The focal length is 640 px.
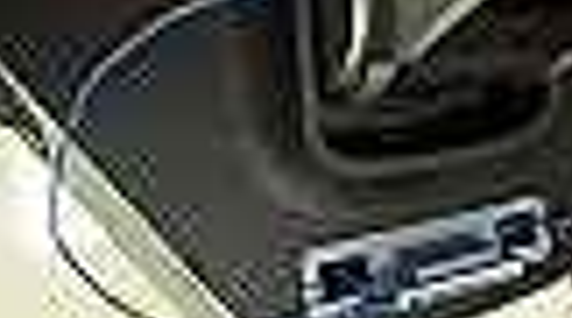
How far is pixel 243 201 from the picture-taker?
41.4 centimetres

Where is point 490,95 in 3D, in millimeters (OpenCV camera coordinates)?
(165, -51, 517)

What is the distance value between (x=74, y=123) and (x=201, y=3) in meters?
0.10

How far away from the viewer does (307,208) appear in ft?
1.41

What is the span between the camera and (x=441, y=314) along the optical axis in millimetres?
478

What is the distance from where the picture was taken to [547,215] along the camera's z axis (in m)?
0.53

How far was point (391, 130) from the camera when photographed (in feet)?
1.61

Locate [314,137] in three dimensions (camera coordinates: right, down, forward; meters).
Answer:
(0.018, -0.013, 0.400)

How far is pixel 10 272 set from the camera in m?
0.69

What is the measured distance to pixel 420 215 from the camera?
18.57 inches

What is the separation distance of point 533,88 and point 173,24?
28.6 centimetres

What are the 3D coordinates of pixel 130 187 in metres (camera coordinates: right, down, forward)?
(-0.094, 0.017, 0.388)

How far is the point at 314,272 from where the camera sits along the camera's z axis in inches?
17.18

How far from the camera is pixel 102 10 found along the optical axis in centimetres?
38.1

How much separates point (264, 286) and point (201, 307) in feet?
0.20

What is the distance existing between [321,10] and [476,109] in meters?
0.19

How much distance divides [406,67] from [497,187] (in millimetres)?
180

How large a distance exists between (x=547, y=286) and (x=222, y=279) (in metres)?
0.29
